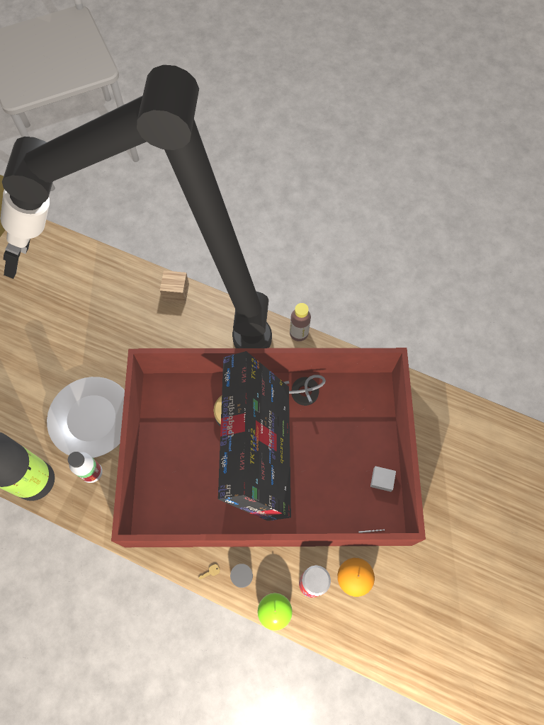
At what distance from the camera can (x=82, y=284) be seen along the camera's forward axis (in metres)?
1.51

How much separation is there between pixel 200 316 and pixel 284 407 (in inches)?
12.90

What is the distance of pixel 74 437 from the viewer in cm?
136.1

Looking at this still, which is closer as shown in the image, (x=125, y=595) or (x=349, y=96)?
(x=125, y=595)

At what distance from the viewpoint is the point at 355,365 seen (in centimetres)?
138.7

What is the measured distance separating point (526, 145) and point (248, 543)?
2.33 metres

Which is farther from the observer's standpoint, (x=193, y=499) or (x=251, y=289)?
(x=193, y=499)

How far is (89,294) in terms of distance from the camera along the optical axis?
4.932 ft

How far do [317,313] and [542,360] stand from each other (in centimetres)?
87.5

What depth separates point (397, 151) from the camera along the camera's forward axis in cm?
271.2

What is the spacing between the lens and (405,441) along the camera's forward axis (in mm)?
1290

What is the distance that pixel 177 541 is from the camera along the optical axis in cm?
117.6

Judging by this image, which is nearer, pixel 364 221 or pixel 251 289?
pixel 251 289

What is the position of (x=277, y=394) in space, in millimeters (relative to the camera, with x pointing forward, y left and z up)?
(1313, -11, -67)

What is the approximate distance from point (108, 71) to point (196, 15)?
3.340 ft

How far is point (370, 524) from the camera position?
129.6cm

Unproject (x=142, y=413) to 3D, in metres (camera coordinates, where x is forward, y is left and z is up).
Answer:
(1.386, 0.292, -0.114)

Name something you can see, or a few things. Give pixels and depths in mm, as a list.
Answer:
- cylinder (241,575): 1232 mm
- key (211,571): 1258 mm
